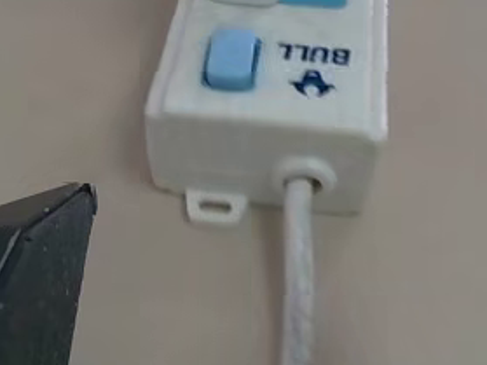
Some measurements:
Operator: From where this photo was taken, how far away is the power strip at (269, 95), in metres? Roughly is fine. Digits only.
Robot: 0.16
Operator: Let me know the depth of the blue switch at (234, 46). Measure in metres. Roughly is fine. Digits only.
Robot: 0.17
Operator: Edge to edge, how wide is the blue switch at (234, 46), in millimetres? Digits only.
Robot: 12
